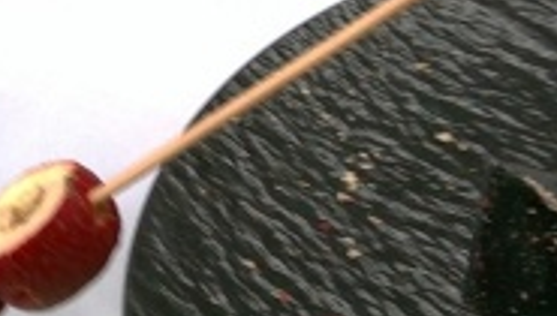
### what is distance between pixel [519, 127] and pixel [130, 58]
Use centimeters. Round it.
Around 17 cm

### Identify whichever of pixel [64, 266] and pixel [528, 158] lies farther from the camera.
Pixel [528, 158]

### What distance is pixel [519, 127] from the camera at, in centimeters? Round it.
Around 19 cm

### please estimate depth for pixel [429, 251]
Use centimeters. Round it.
Around 18 cm

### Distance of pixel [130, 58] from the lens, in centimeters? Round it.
Around 30 cm

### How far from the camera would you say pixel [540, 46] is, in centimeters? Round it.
Around 21 cm

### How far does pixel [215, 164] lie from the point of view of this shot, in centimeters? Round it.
Around 21 cm

